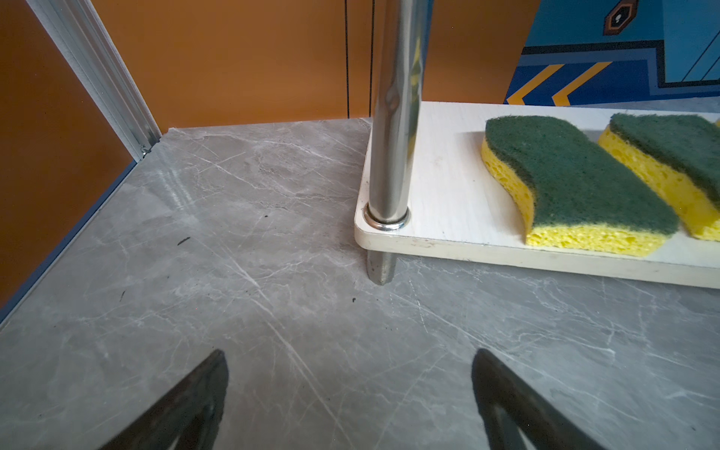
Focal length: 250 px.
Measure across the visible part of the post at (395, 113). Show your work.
Actual size ≈ 2.0 cm
Edge pixels: (374, 111), (418, 116)
Apparent size = √((418 − 374)² + (116 − 111)²) = 44 px
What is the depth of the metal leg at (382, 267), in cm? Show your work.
Actual size ≈ 2.2 cm
Edge pixels: (366, 266), (394, 269)
Apparent size = √((394 − 366)² + (269 − 266)²) = 28 px
Distance from the camera = focal length × actual size / apparent size = 250 × 2.2 / 28 = 19.6 cm
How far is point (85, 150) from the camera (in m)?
0.333
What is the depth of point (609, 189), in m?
0.141
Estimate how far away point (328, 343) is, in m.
0.177
